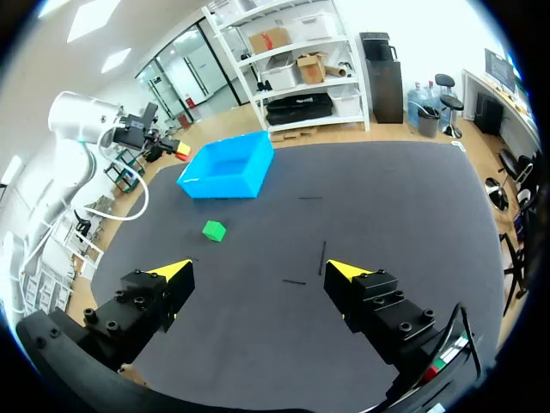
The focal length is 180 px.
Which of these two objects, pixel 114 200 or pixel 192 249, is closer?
pixel 192 249

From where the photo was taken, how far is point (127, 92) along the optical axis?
2.876 metres

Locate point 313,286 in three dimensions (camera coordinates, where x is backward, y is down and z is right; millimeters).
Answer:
(-238, 124, 69)

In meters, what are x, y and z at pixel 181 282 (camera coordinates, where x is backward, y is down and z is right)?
(-0.099, 0.052, -0.053)

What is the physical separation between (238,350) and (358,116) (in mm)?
1908

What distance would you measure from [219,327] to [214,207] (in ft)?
0.920

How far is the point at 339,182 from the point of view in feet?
1.129

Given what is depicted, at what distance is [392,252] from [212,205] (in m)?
0.404

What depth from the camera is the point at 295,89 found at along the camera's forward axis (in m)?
1.435

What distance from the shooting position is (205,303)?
277 mm

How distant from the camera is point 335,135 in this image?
64.80 inches

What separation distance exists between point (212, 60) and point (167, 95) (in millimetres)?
1372

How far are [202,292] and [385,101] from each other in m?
2.029

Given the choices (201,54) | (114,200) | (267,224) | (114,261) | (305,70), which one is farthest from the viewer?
(114,200)

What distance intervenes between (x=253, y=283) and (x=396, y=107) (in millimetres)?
2009

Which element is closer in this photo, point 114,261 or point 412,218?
point 412,218

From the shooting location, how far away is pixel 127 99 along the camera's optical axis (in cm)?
293.7

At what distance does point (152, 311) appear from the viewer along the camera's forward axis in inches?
2.38

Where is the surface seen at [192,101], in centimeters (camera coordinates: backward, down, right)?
(-356.1, -230.4, -169.4)

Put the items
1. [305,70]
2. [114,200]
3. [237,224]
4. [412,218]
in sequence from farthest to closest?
1. [114,200]
2. [305,70]
3. [237,224]
4. [412,218]

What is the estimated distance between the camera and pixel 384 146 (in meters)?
0.356

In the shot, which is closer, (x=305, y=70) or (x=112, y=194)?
(x=305, y=70)

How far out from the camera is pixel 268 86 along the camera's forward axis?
157.3 cm
